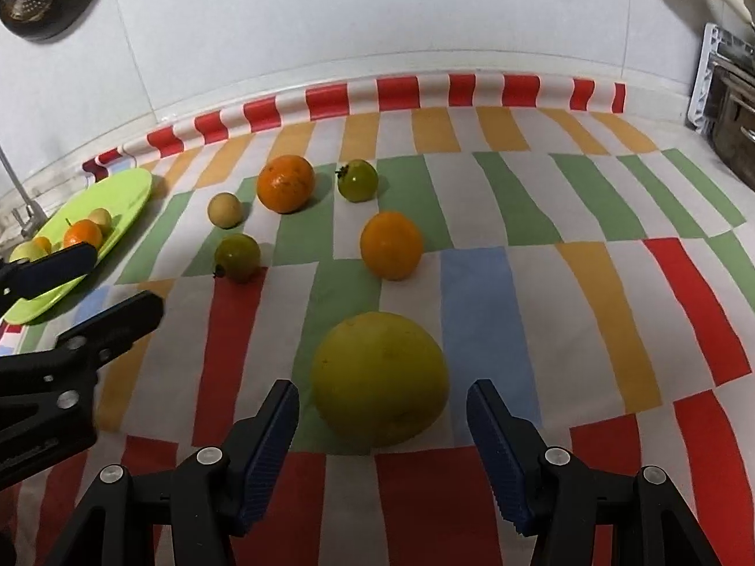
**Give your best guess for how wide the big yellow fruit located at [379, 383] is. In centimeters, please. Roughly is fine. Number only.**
5

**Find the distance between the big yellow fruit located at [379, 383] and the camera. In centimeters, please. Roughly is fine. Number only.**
11

